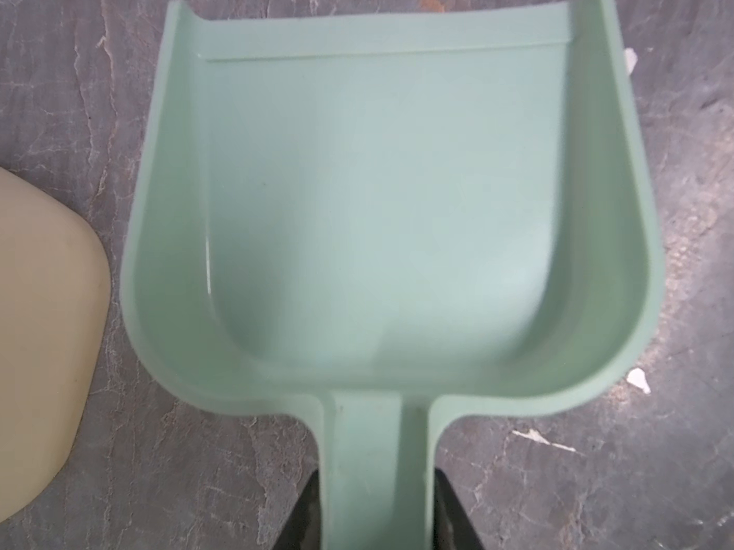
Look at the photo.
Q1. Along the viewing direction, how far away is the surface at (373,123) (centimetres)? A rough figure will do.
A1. 12 centimeters

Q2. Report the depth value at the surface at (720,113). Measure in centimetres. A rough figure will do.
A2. 13 centimeters

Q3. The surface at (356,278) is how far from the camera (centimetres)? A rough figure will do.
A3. 12 centimeters

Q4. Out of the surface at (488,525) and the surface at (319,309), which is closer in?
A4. The surface at (319,309)

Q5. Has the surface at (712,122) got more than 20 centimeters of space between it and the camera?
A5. No

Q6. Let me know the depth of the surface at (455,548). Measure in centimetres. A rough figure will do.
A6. 6 centimeters

